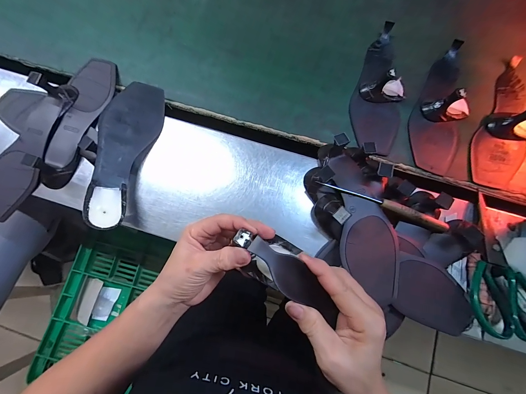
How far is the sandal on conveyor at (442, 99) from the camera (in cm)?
43.7
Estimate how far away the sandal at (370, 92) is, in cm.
44.4
